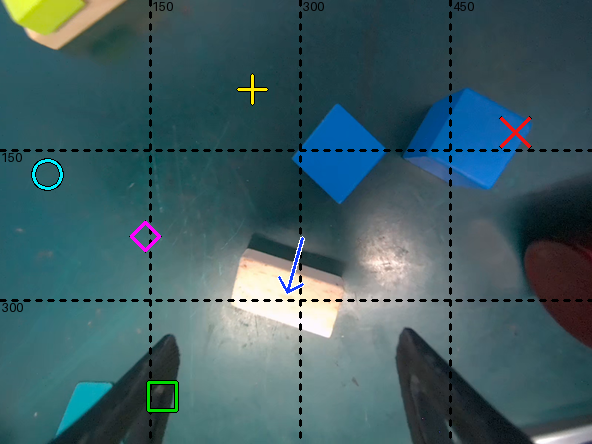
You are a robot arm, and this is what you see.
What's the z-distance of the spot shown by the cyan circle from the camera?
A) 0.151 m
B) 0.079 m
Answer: A
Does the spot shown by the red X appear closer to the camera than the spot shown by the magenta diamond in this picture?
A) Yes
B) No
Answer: A
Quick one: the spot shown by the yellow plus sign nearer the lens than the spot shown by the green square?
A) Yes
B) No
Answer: B
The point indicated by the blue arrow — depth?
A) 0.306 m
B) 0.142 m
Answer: B
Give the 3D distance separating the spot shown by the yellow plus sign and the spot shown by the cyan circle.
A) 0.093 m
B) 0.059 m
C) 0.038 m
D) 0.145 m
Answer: D
